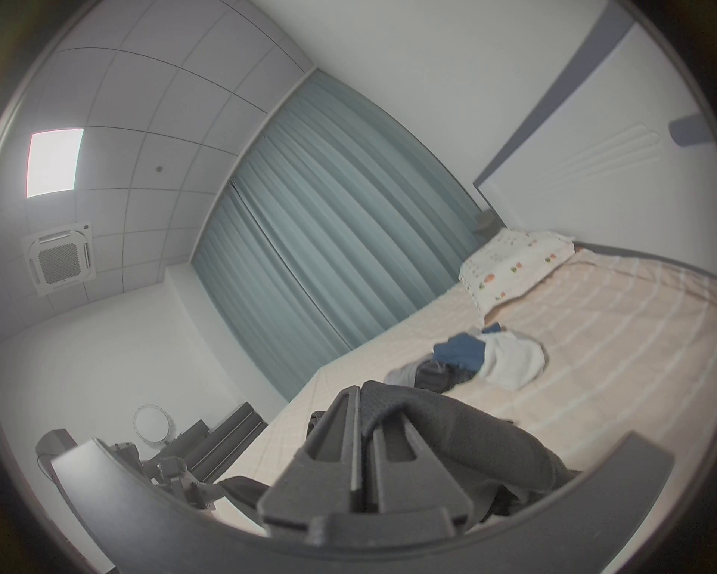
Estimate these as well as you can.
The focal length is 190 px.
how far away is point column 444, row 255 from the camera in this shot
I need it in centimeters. About 148.1 centimeters.
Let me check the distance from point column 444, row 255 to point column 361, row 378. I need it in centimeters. About 112.8 centimeters.
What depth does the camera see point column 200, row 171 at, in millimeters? About 1588 millimeters.
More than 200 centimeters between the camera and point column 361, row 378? No.
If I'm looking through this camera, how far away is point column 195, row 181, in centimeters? About 163.4 centimeters.
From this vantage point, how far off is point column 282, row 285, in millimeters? About 2052 millimeters.
